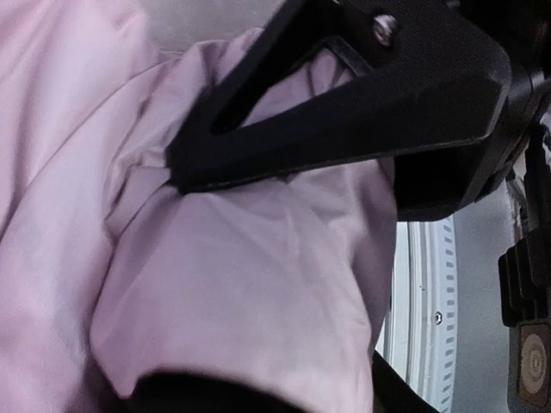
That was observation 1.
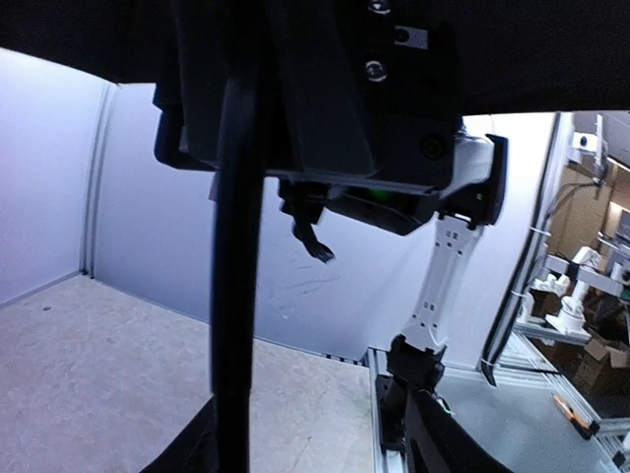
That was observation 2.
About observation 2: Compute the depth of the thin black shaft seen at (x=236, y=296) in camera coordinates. 5.5 cm.
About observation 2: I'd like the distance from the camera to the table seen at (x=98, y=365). 45.0 cm.
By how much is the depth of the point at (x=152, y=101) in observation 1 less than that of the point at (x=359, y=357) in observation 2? 66.9 cm.
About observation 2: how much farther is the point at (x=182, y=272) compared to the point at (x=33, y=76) 31.0 cm.
